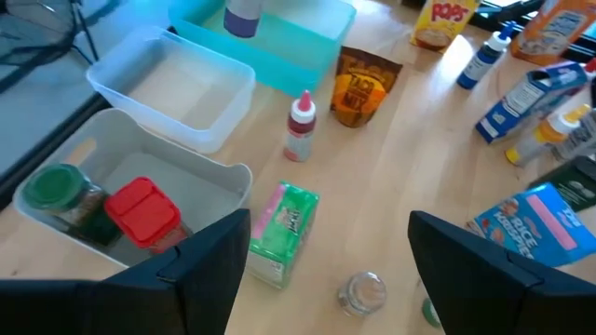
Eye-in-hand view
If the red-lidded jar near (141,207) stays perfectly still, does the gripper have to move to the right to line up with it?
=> no
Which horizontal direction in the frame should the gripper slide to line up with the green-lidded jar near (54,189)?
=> left
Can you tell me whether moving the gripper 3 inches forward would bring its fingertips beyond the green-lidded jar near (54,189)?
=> no
